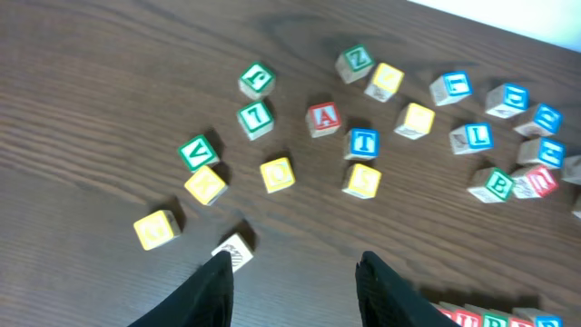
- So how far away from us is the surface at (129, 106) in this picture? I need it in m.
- 0.339 m
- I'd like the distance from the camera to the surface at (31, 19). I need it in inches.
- 13.6 in
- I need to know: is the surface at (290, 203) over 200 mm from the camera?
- yes
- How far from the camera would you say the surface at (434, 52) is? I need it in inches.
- 15.5 in
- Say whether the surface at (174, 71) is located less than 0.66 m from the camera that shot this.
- yes
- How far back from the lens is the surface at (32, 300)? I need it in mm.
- 294 mm
